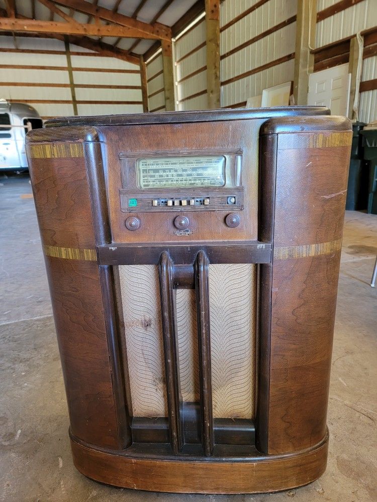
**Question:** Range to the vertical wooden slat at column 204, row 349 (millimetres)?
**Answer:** 1218 mm.

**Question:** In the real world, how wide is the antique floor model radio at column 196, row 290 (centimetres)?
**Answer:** 71.6 cm.

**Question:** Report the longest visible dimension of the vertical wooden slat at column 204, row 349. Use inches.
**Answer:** 20.7 in.

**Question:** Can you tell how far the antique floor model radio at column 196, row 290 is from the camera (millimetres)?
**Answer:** 1189 mm.

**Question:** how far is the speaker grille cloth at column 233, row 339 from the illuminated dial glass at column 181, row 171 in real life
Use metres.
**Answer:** 0.472 m.

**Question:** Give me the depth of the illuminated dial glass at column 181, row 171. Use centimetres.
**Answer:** 113.4 cm.

